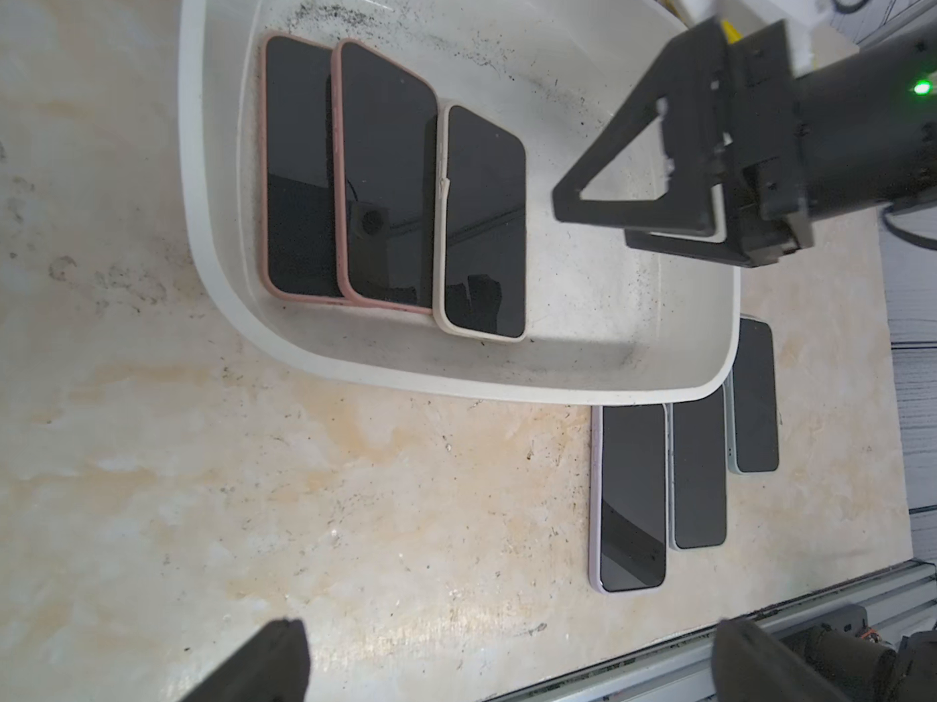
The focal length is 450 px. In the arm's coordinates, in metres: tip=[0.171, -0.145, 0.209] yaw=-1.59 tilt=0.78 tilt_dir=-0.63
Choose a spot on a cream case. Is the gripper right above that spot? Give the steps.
Cream case: at (482, 224)
Where the gripper would land: (327, 508)
Gap right in the picture ≈ 0.085 m
Gap up in the picture ≈ 0.169 m
Picture right, in the arm's axes = (cos(yaw), sin(yaw)) = (cos(-1.59), sin(-1.59)) = (-0.019, -1.000)
Picture up, in the arm's axes = (-sin(yaw), cos(yaw)) = (1.000, -0.019)
Move = gap right * picture right + gap up * picture up = 0.085 * (-0.019, -1.000) + 0.169 * (1.000, -0.019) = (0.167, -0.088) m
Target = tip + move = (0.171, -0.145) + (0.167, -0.088) = (0.338, -0.233) m
Distance to move = sqrt(0.167^2 + (-0.088)^2) = 0.189 m
Lined up (within 0.02 m)? 0.189 >= 0.02, so no
